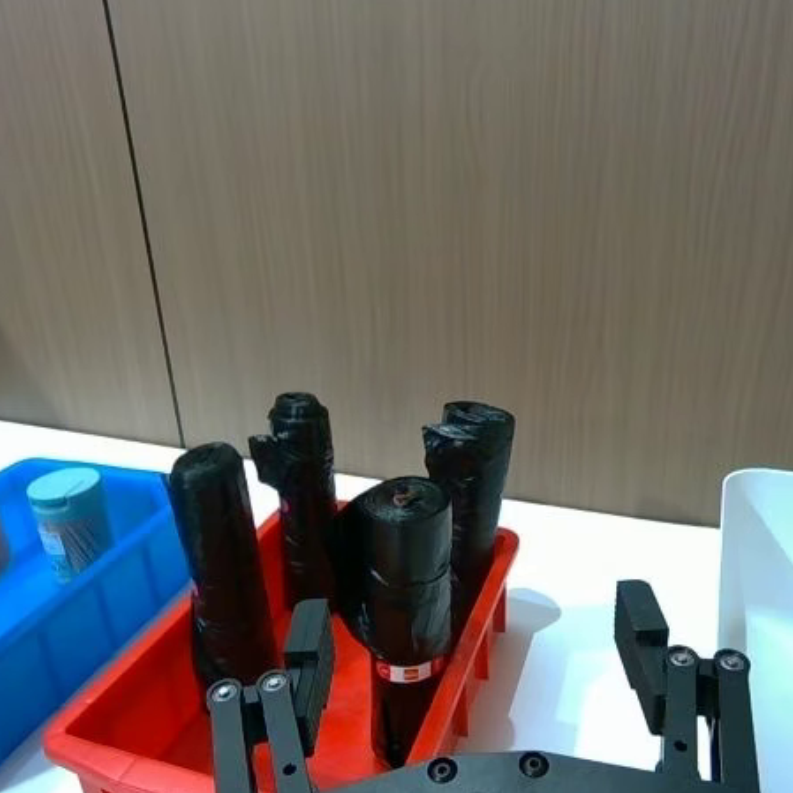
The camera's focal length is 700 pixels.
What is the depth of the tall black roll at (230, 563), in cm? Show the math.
True size ≈ 3.7 cm
Edges: (189, 569), (259, 559)
Size in the image = √((259 - 189)² + (569 - 559)²) = 71 px
Distance from the camera = focal length × true size / size in the image = 700 × 3.7 / 71 = 36.5 cm
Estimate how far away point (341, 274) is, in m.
0.637
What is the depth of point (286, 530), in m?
0.477
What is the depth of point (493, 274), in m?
0.593
